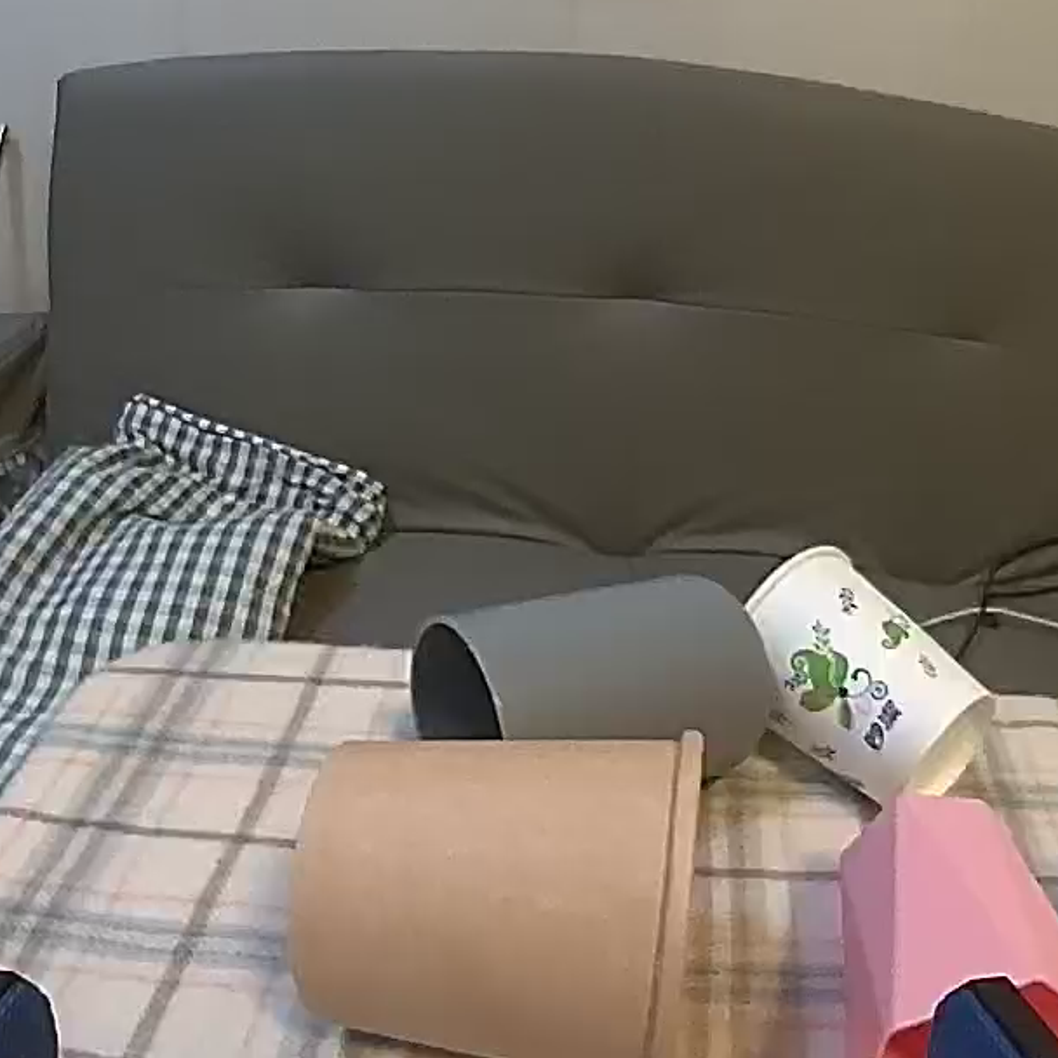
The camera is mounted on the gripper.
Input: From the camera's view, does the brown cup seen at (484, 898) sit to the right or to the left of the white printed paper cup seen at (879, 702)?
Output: left
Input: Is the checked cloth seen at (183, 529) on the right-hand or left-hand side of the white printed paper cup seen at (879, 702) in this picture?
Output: left
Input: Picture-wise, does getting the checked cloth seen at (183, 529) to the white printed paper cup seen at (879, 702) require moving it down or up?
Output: down
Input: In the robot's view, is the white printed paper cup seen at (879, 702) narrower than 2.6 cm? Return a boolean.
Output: false
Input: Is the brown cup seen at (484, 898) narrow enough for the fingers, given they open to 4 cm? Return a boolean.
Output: false
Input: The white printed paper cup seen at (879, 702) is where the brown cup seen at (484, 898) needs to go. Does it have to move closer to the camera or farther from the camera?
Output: farther
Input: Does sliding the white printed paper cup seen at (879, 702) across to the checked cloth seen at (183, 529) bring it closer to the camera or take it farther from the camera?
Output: farther
